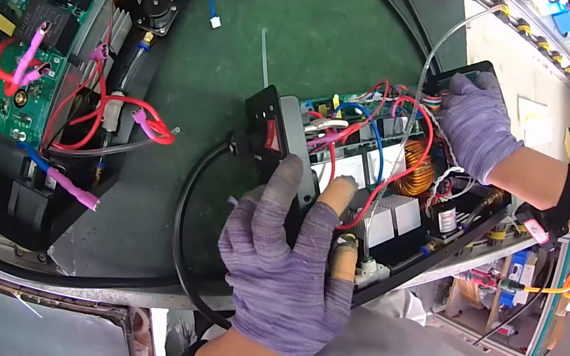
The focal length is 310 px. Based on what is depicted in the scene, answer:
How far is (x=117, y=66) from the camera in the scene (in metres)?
0.240

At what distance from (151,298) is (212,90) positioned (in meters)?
0.248

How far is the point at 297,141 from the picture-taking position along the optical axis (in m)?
0.215

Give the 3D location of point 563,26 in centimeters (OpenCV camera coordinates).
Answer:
(102.9, -51.0, 67.8)

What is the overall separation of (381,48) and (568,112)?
4.107 feet

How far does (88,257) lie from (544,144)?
120.1cm

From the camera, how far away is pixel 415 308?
471 millimetres

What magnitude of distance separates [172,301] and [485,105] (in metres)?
0.418

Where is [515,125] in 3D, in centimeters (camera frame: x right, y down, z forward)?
(62.8, -12.0, 66.4)

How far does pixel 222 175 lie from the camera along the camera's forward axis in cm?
31.7

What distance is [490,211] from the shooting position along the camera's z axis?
1.095ft

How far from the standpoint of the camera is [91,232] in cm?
28.0

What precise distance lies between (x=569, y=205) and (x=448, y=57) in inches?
12.57

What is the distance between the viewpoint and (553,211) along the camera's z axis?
227mm

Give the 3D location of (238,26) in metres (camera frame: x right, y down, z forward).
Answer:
(-0.053, -0.163, 0.305)

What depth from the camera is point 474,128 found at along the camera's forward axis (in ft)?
0.924

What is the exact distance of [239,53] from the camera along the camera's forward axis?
309mm

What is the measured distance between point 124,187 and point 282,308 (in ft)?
0.659
